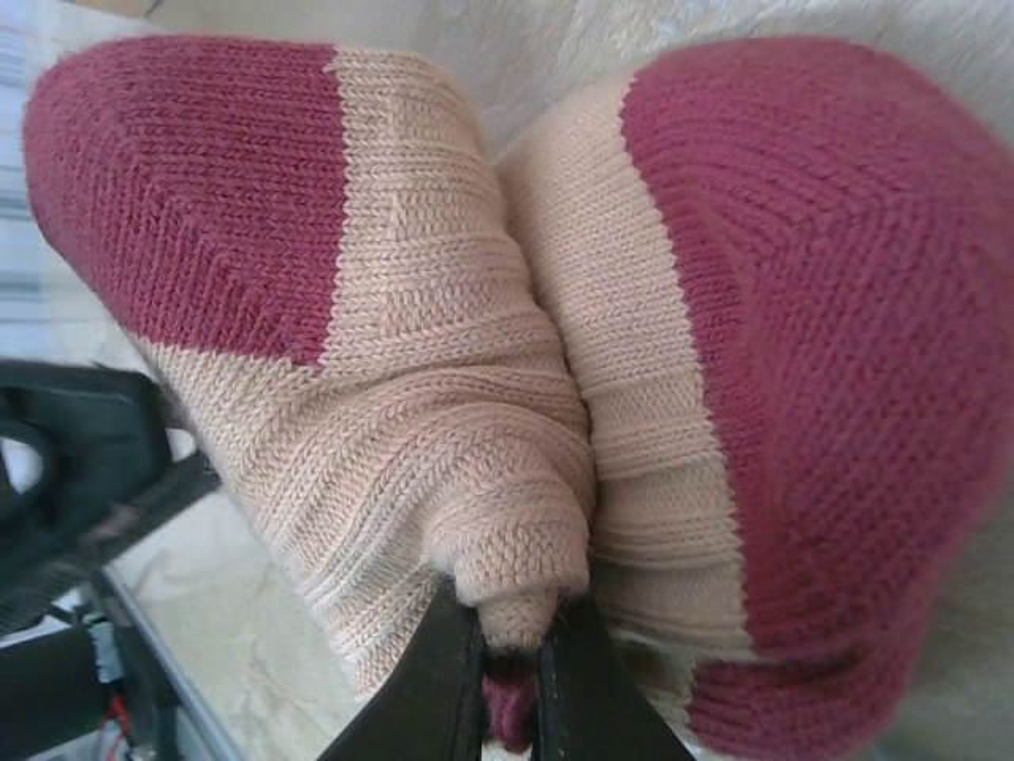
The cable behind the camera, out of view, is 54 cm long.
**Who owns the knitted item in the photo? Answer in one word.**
Unknown

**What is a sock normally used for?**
Keeping a foot warm and covered

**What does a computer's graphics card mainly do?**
It processes and produces the images shown on the screen.

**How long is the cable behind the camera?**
The cable is 54 cm long.

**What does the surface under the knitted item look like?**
It is a pale, light-coloured surface.

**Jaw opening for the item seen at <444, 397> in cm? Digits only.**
5.3

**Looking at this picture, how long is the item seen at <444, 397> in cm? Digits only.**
8.3

